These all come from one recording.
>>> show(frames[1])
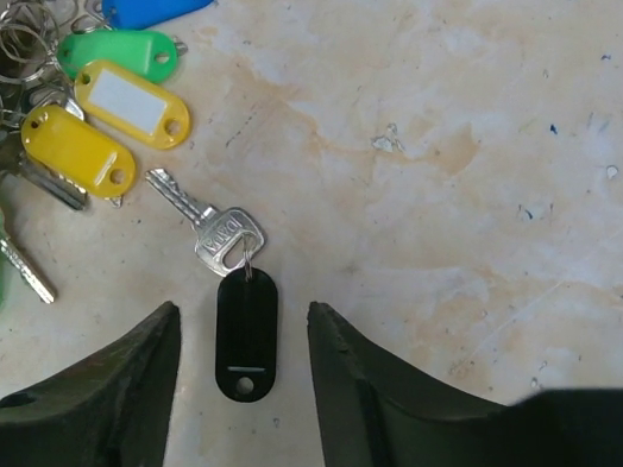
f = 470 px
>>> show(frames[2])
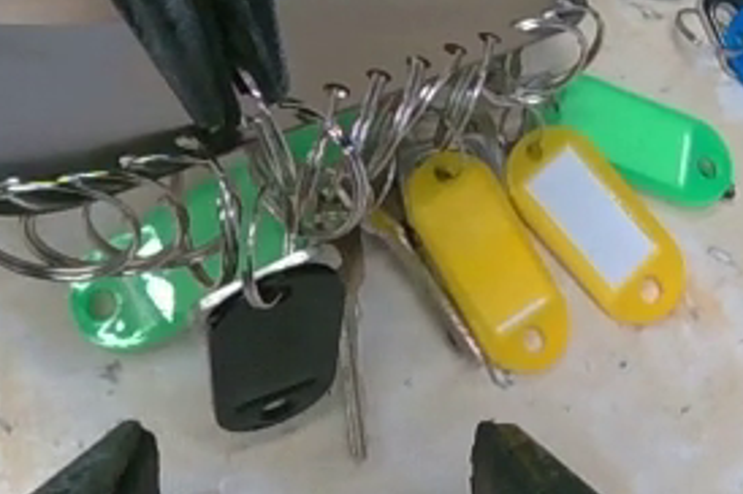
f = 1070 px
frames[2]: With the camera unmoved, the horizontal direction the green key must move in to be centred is left.
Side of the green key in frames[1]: left.
